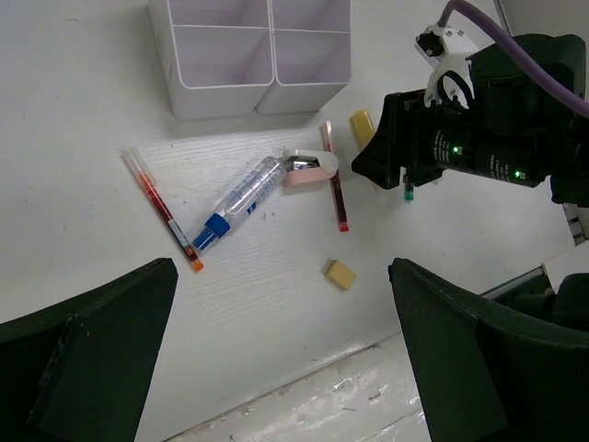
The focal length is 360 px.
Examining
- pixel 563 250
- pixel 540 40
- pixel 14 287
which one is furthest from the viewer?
pixel 563 250

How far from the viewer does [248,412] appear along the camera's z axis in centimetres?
36.4

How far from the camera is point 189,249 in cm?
36.1

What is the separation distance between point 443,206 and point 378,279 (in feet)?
0.52

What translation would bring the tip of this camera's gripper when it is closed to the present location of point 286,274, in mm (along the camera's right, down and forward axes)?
(-6, 39, 257)

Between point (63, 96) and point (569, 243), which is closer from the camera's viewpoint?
point (63, 96)

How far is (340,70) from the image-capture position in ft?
1.35

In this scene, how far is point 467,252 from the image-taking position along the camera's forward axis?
524 mm

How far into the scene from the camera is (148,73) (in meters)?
0.38

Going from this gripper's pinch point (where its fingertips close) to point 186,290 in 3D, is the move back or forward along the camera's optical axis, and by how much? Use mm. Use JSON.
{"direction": "forward", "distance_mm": 211}

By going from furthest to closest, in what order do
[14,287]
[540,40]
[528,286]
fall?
[528,286]
[14,287]
[540,40]

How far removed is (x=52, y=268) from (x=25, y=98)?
16.1cm

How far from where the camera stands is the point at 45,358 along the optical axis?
73mm

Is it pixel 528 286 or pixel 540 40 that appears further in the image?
pixel 528 286

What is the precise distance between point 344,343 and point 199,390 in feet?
0.55

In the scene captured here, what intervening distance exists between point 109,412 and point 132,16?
16.55 inches

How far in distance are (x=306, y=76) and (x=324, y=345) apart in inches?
12.86

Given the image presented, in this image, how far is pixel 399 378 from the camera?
43.9 cm

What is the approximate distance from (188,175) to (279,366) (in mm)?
226

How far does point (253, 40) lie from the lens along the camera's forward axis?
35.6 cm

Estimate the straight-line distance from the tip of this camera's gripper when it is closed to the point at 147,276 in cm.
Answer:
5.3

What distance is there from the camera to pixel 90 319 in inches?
3.49

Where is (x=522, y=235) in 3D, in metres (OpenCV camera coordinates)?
(0.366, 0.015, 0.580)

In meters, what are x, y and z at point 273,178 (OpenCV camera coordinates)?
(-0.025, -0.052, 0.390)

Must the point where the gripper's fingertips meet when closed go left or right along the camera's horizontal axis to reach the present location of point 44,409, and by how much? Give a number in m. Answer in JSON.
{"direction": "left", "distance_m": 0.046}

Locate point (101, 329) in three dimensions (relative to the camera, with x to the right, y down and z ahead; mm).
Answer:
(-51, 27, 94)
